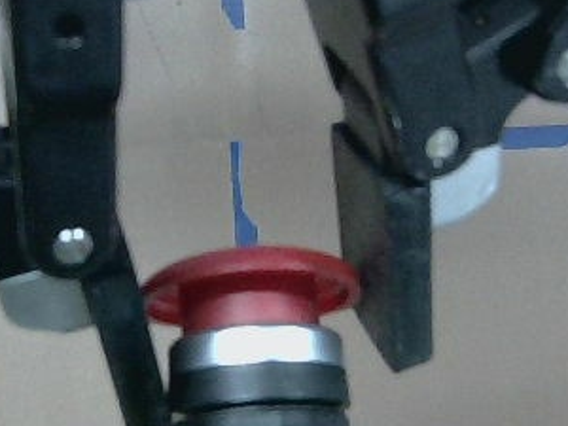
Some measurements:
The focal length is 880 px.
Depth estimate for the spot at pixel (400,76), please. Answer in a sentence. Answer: The scene depth at the spot at pixel (400,76) is 11.3 cm.
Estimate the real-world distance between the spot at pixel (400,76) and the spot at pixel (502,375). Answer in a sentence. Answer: The distance separating the spot at pixel (400,76) and the spot at pixel (502,375) is roughly 31.3 cm.
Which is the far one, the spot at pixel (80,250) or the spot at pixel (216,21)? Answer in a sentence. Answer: From the camera's viewpoint, the farther of the spot at pixel (80,250) and the spot at pixel (216,21) is the spot at pixel (216,21).
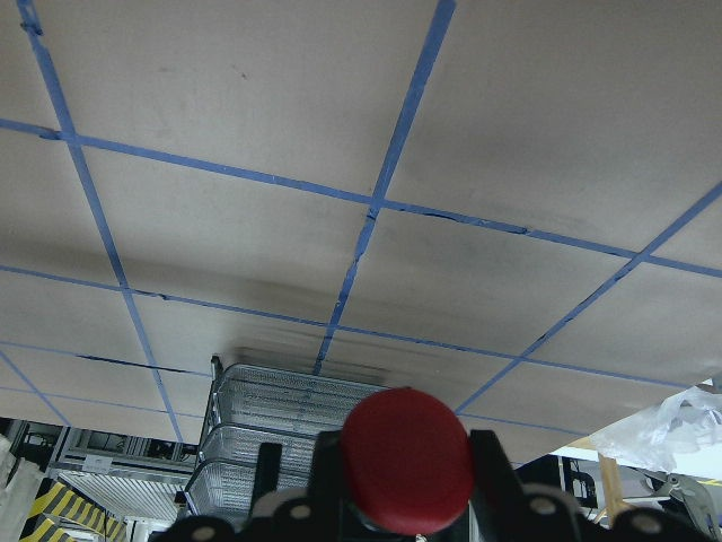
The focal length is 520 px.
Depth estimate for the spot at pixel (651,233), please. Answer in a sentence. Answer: The scene depth at the spot at pixel (651,233) is 43.3 cm.
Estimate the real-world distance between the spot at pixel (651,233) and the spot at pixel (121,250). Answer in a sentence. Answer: The distance separating the spot at pixel (651,233) and the spot at pixel (121,250) is roughly 49.2 cm.
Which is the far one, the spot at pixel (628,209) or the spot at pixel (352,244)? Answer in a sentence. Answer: From the camera's viewpoint, the farther of the spot at pixel (628,209) and the spot at pixel (352,244) is the spot at pixel (352,244).
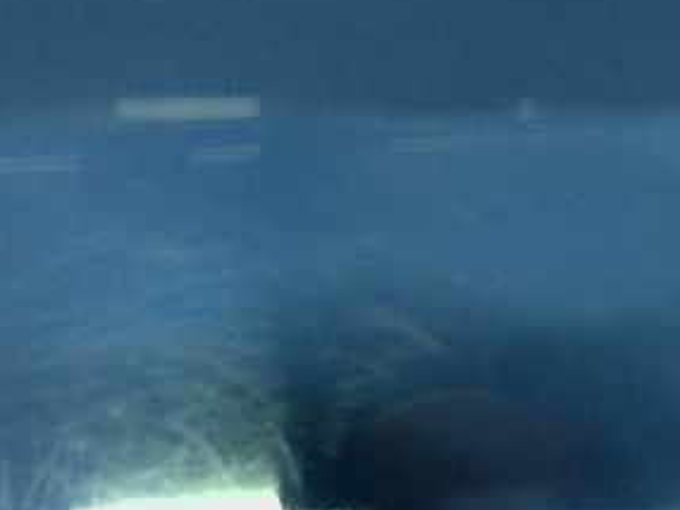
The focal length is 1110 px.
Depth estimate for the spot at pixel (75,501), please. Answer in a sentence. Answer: The scene depth at the spot at pixel (75,501) is 14.2 cm.
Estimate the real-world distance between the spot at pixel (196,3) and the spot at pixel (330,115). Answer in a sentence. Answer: The distance separating the spot at pixel (196,3) and the spot at pixel (330,115) is roughly 1.7 cm.
